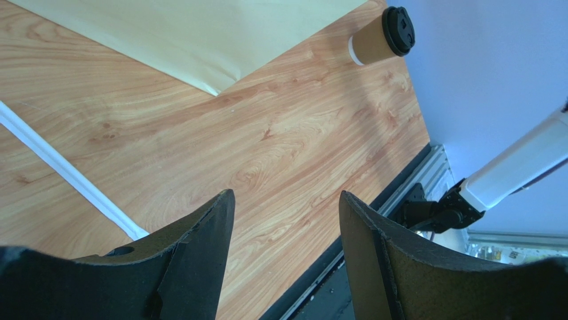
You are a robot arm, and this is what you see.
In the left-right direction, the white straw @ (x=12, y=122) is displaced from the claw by 22.6 cm left.
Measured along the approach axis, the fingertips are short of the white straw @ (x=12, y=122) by 9.2 cm.
